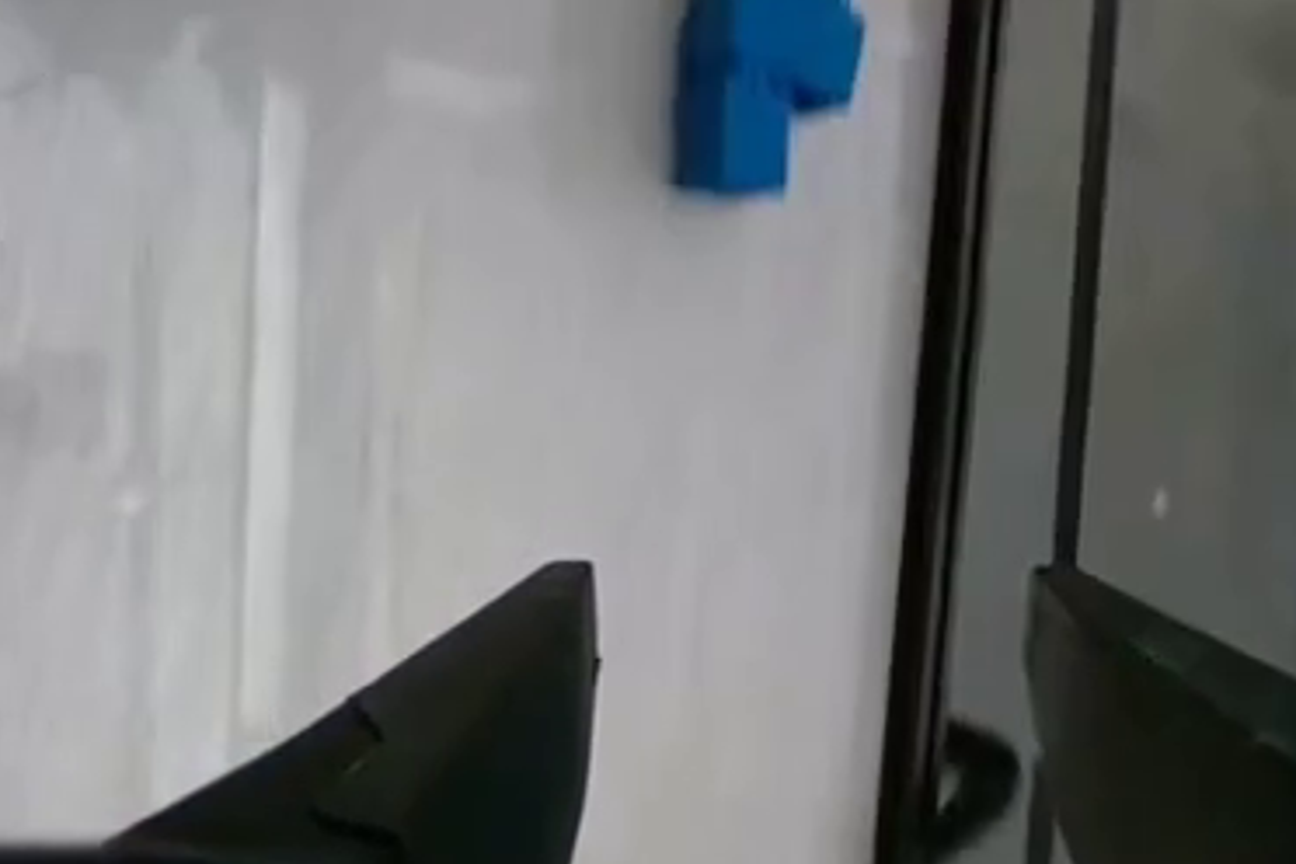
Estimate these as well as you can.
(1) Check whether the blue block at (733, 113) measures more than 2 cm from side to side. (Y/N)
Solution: Y
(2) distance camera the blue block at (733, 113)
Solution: 41.6 cm
